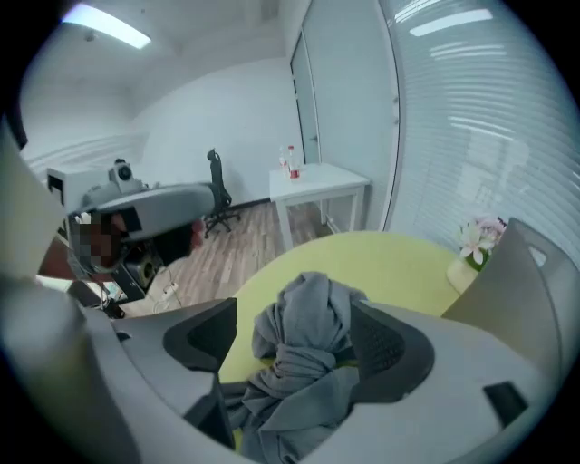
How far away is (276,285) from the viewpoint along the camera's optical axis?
338 millimetres

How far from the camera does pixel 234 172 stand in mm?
2326

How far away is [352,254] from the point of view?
14.97 inches

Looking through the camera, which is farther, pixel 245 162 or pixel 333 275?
pixel 245 162

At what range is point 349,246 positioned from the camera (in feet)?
1.333

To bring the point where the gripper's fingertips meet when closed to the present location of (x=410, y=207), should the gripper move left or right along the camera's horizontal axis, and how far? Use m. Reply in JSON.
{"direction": "right", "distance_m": 0.571}

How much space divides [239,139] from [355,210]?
7.498 feet

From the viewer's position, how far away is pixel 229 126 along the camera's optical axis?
1860 millimetres

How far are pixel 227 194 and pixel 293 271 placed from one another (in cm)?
207.4

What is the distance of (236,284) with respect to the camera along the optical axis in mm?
1267

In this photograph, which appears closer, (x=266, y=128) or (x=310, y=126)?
(x=310, y=126)

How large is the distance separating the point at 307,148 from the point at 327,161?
0.873 m

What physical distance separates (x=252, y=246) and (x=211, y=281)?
2.050 ft

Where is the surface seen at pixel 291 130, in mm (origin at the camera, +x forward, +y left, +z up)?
(2016, -8, 1764)

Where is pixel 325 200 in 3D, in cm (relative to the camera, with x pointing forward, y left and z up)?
(165.9, -43.5, 41.0)

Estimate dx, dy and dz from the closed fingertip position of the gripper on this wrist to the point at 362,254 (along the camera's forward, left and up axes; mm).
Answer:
(268, -215, -7)

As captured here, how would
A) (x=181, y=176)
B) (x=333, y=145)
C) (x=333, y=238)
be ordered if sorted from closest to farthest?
(x=333, y=238), (x=333, y=145), (x=181, y=176)

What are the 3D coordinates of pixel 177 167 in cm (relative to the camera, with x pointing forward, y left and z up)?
(206.1, 220.3, 128.9)

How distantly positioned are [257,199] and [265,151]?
0.932 metres

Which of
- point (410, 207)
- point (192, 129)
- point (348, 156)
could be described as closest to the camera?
point (410, 207)

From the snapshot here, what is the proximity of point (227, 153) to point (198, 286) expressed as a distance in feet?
7.143

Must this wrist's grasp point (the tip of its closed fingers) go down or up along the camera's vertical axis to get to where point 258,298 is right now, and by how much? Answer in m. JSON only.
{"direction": "down", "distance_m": 0.107}

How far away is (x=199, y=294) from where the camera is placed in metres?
1.187

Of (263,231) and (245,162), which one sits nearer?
(263,231)

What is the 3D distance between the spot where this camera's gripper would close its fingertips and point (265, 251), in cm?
151.8

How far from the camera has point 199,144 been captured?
193.2cm

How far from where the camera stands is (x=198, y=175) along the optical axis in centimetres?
223.2
